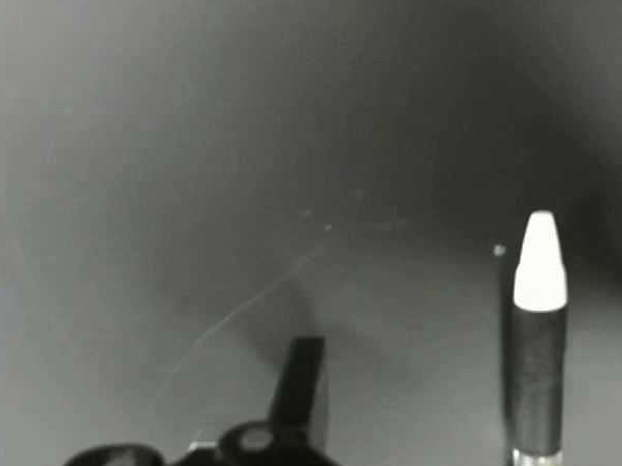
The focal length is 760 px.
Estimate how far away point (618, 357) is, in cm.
17.1
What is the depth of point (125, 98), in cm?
14.8
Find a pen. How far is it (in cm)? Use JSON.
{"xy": [536, 336], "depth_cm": 16.1}
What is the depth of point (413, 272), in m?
0.163
